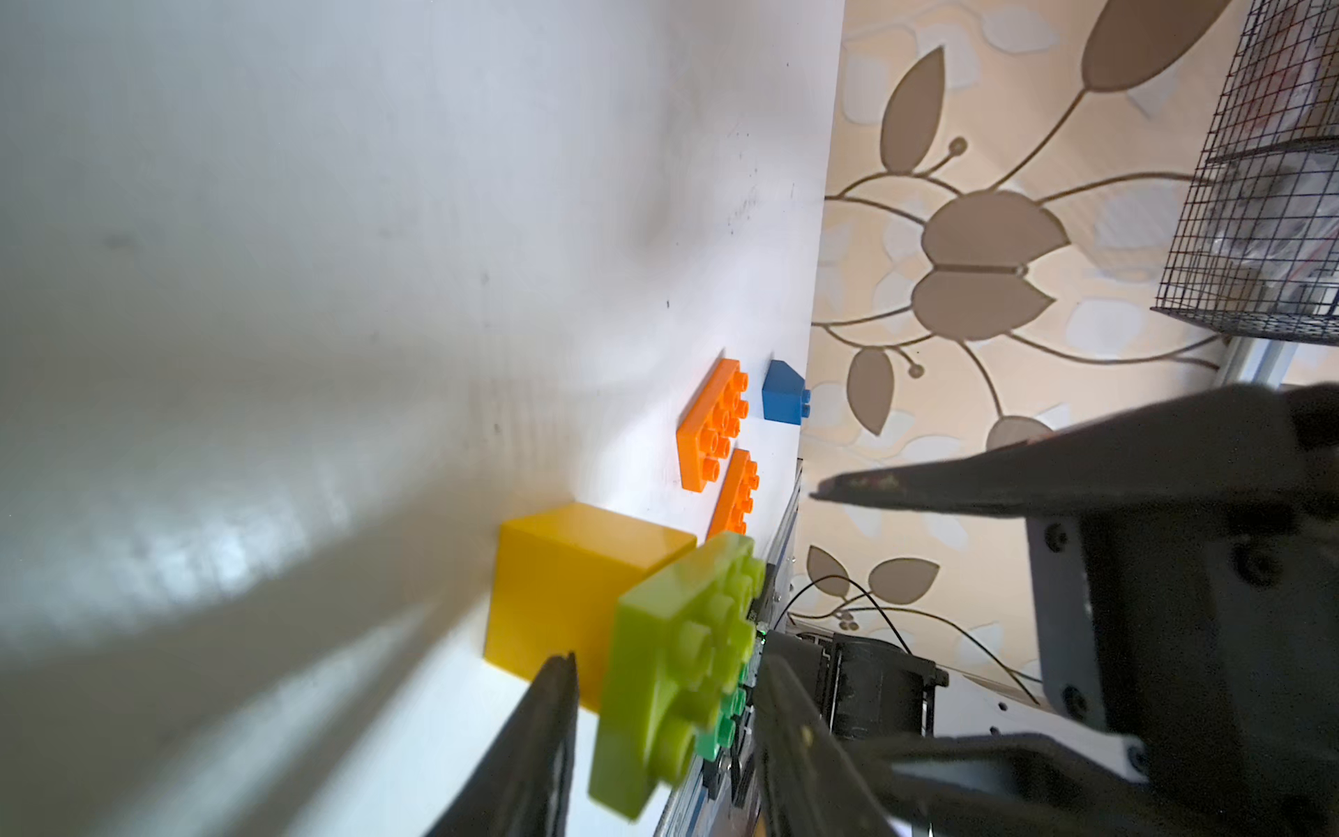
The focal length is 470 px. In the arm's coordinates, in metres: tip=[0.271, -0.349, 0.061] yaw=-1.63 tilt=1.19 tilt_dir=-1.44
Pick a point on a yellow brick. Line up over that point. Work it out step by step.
Yellow brick: at (565, 587)
Going straight down, the gripper lands at: (604, 659)
Gap right in the image ≈ 0.001 m
Gap up in the image ≈ 0.014 m
Image right, in the arm's axes = (cos(yaw), sin(yaw)) = (cos(-1.63), sin(-1.63)) = (-0.059, -0.998)
Image up, in the arm's axes = (-sin(yaw), cos(yaw)) = (0.998, -0.059)
Move = gap right * image right + gap up * image up = 0.001 * (-0.059, -0.998) + 0.014 * (0.998, -0.059) = (0.014, -0.002) m
Goal = tip + move = (0.271, -0.349) + (0.014, -0.002) = (0.285, -0.351) m
Length of the move = sqrt(0.014^2 + (-0.002)^2) = 0.014 m
Lined up before moving (within 0.02 m)? 0.014 < 0.02, so yes
